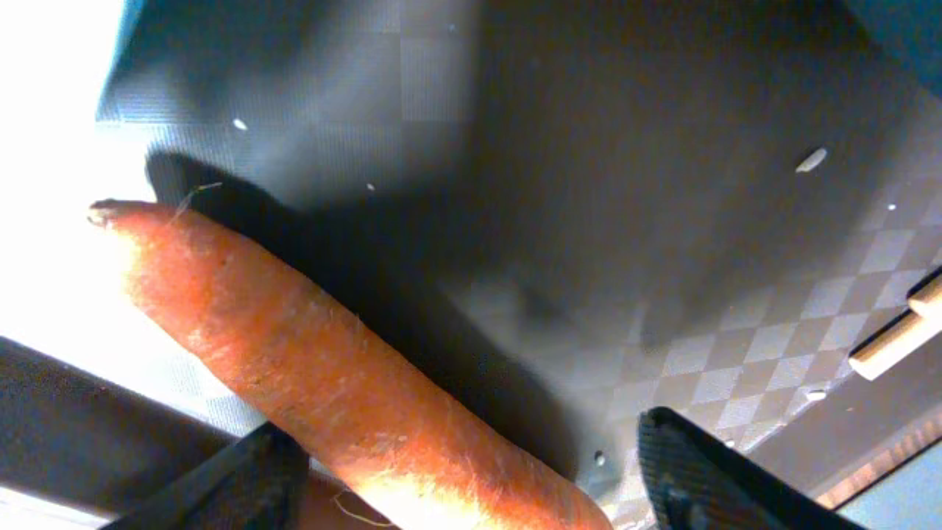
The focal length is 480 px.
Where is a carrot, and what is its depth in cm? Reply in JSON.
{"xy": [417, 455], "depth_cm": 7.9}
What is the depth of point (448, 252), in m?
0.09
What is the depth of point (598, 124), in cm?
8.2
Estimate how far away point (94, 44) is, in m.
0.06
